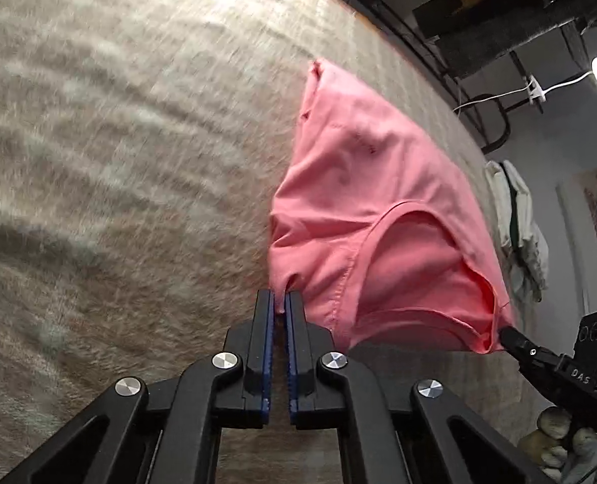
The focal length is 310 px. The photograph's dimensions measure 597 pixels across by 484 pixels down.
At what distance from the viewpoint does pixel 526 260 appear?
1.486ft

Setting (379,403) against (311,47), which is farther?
(311,47)

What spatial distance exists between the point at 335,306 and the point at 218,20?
8.70 inches

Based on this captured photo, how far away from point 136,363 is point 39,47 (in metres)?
0.179

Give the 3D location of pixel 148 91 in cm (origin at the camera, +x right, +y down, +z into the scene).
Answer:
(-8.1, -8.2, 14.0)

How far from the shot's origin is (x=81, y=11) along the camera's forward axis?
12.1cm

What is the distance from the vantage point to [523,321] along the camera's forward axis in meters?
0.526

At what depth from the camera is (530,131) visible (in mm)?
1251

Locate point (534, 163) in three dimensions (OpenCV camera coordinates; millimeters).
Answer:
(1212, -372, 1203)

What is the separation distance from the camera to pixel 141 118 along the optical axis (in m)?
0.134

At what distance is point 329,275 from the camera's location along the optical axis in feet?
0.478

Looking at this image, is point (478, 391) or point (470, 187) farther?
point (470, 187)

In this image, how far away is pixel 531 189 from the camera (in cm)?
118.9

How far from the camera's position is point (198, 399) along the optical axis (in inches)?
2.50

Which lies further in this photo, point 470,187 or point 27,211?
point 470,187

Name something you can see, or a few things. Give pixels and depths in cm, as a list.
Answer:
- pink garment (375, 215): 17.4 cm
- beige blanket (74, 155): 11.0 cm

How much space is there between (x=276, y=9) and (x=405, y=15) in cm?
127.3

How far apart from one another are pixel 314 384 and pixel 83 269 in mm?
99
